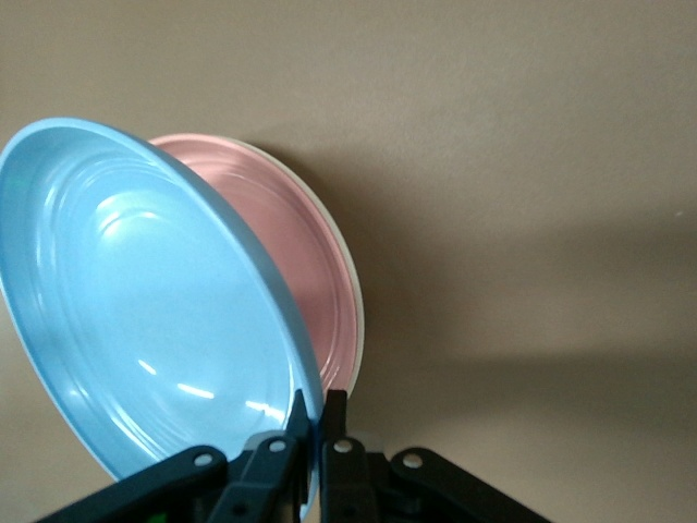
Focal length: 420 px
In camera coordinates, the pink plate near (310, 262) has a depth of 226 millimetres.
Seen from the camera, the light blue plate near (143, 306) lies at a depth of 209 millimetres.
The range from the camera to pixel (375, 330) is 246 millimetres.
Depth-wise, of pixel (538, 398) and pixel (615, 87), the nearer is pixel (615, 87).
